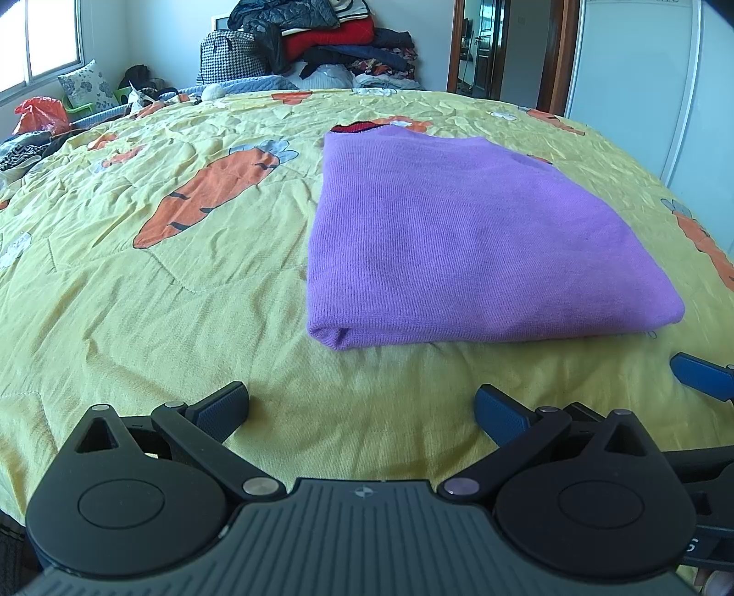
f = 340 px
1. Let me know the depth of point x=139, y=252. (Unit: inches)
8.9 inches.
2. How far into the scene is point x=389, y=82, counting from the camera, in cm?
173.9 centimetres.
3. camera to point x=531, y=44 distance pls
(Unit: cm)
265.4 centimetres.
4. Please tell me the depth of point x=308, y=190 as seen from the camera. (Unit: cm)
28.4 centimetres.
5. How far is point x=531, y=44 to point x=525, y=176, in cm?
414.1 centimetres.
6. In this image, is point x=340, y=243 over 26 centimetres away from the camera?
No.
